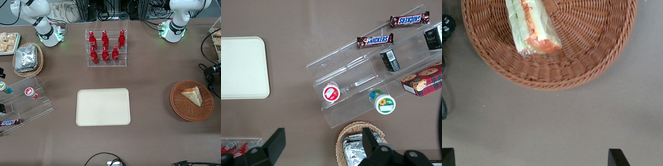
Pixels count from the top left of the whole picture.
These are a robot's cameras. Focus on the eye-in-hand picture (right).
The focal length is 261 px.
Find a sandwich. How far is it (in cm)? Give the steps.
Pixel: (530, 19)
Endpoints: (509, 24), (544, 8)
Size in the image = sqrt((544 - 509)**2 + (24 - 8)**2) = 38 px
Actual size ~ 6.1 cm
Distance from the camera = focal length * actual size / size in the image = 261 * 6.1 / 38 = 41.9 cm
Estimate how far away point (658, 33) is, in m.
0.490
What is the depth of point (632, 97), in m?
0.530
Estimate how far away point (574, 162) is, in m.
0.585
